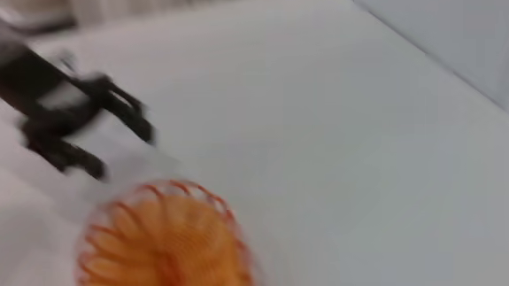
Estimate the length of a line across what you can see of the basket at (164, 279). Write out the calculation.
True size ≈ 13.4 cm
Opposite edges: (78, 274), (250, 274)
Size in pixels = 250 − 78 = 172 px
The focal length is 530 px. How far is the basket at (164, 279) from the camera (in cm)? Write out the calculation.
Depth = focal length × true size / size in pixels = 530 × 13.4 / 172 = 41.3 cm
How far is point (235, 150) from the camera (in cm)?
57.5
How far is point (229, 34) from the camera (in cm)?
76.9
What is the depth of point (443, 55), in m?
0.681
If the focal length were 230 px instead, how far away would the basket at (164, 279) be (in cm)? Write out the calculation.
Depth = focal length × true size / size in pixels = 230 × 13.4 / 172 = 17.9 cm
